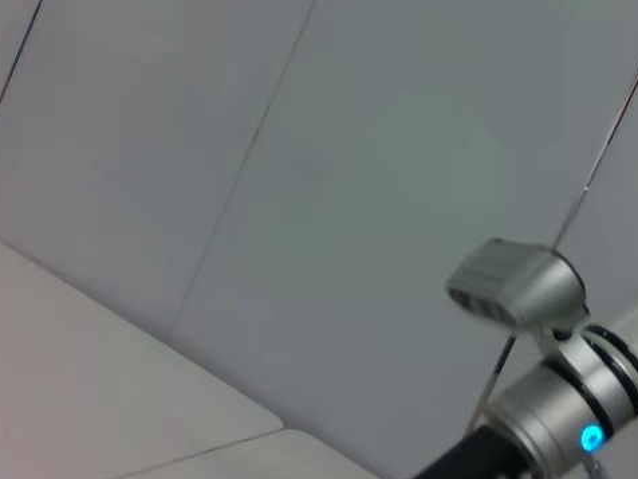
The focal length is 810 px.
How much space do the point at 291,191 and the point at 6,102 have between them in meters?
0.427

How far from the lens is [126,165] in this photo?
1.007 meters

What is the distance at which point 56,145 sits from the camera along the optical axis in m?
1.047

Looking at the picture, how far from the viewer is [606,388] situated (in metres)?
0.490

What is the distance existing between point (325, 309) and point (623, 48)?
0.405 meters

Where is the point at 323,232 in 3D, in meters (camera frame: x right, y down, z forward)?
(0.005, -0.007, 0.904)

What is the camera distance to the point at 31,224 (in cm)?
105.4

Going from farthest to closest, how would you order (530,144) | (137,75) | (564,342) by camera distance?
(137,75) → (530,144) → (564,342)

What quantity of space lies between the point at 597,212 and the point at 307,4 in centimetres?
39.5

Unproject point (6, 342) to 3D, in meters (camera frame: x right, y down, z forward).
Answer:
(-0.291, 0.096, 0.771)

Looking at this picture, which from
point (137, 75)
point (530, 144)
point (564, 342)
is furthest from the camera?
point (137, 75)

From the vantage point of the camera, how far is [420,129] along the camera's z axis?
869 mm

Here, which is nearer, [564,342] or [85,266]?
[564,342]

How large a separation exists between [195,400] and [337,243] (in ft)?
0.734

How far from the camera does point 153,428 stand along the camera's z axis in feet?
2.390

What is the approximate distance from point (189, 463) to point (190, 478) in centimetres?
2.7

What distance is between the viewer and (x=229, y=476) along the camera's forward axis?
704 mm

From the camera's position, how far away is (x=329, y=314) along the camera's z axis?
2.937ft

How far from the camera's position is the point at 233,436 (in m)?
0.791

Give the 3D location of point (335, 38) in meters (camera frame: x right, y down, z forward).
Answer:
(0.019, -0.226, 0.913)

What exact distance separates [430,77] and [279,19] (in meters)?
0.198

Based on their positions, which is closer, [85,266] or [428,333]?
[428,333]
